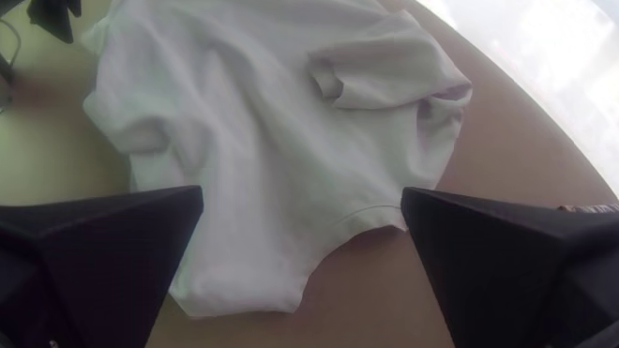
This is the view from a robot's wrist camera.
The distance between the lens and point (392, 345) is 11.3 inches.
The depth of point (160, 63) exceeds that of point (454, 297) by 9.3 inches.
Of point (383, 347) and point (580, 133), the shallower in depth is point (383, 347).
